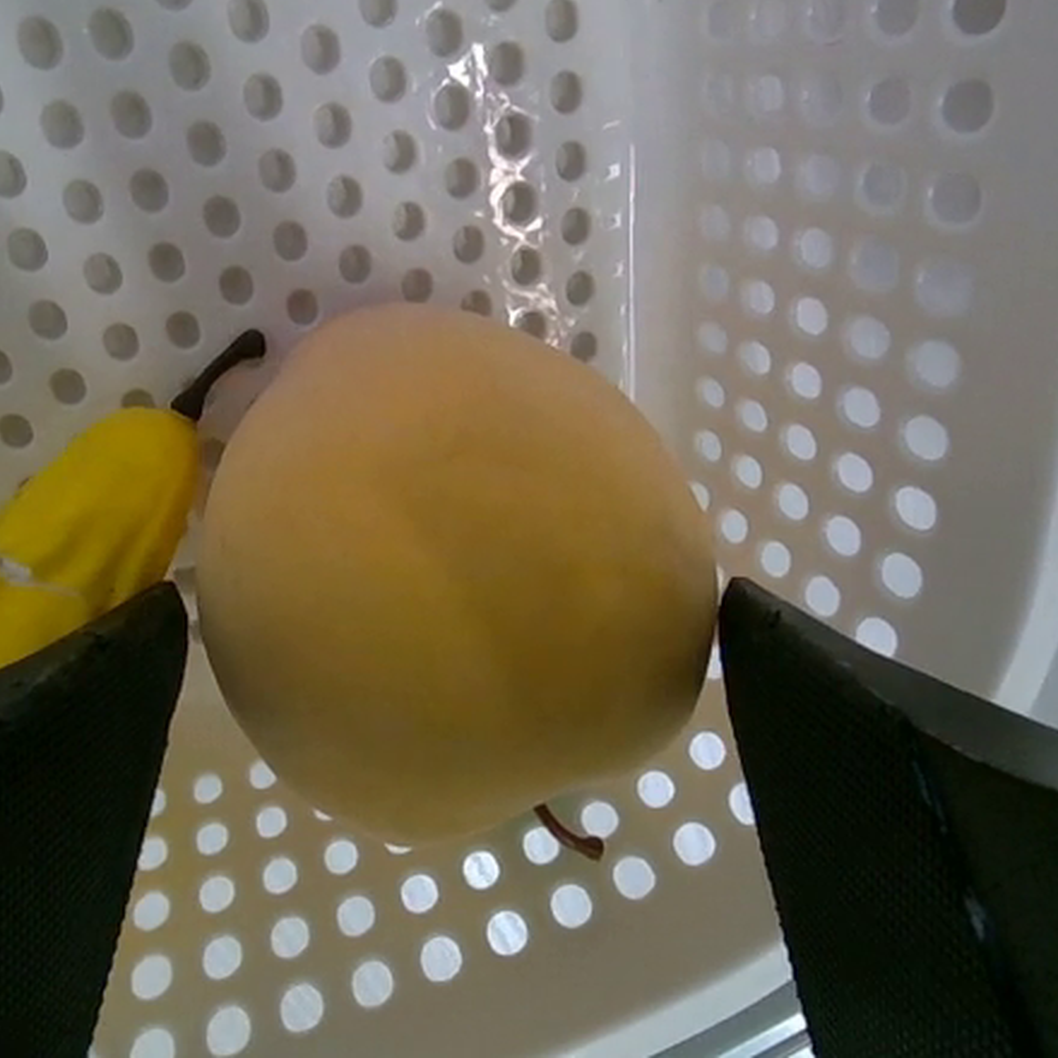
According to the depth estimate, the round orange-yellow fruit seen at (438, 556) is 119 mm from the camera.
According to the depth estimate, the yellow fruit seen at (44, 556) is 139 mm from the camera.
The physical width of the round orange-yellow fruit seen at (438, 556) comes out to 70 mm.
